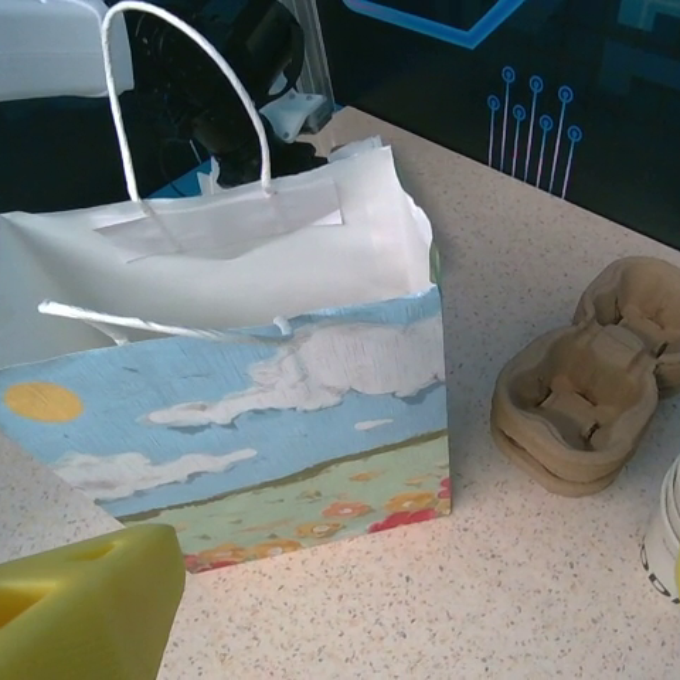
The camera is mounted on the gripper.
Operator: Can you tell how far the cup carrier @ 602,374 is from the camera?
Robot: 425 mm
Operator: How big is the sideways gap from the hand to the cup carrier @ 602,374, and which way?
Robot: 137 mm to the right
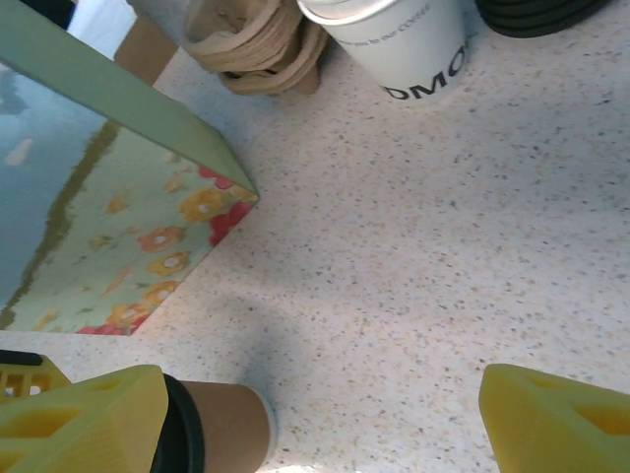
Operator: Can you tell how far the floral paper bag @ 98,217 is from the camera?
Robot: 275 mm
Operator: How big is the sideways gap from the hand to the floral paper bag @ 98,217, and which way?
Robot: 159 mm to the left
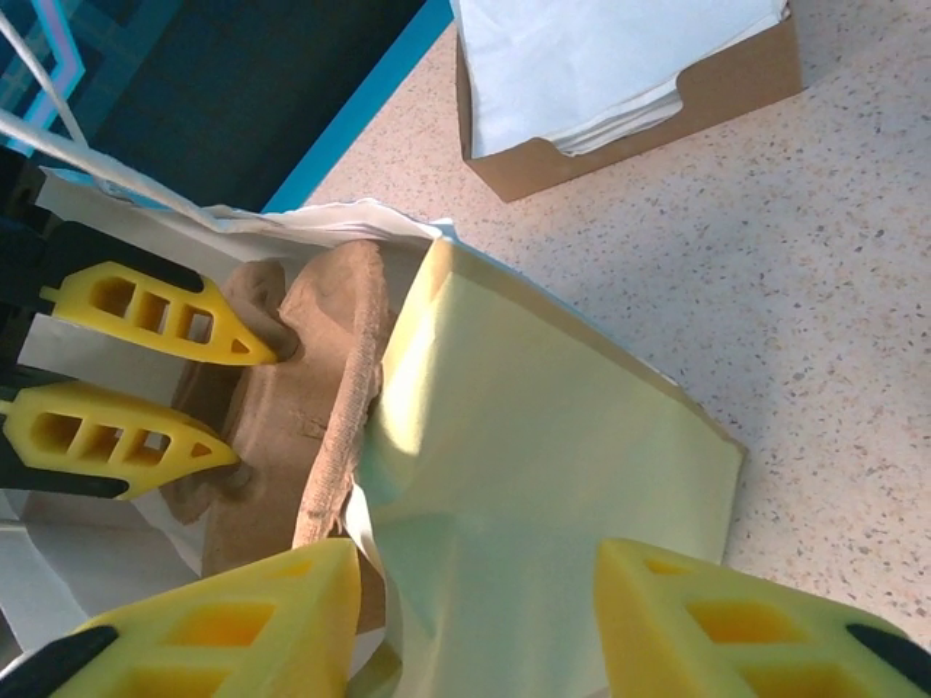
Operator: Can you tell how far the carrier @ 313,378 is from the camera?
Robot: 177 mm
Operator: How big is the sideways gap from the hand to the carrier @ 313,378, and which way?
Robot: 50 mm to the left
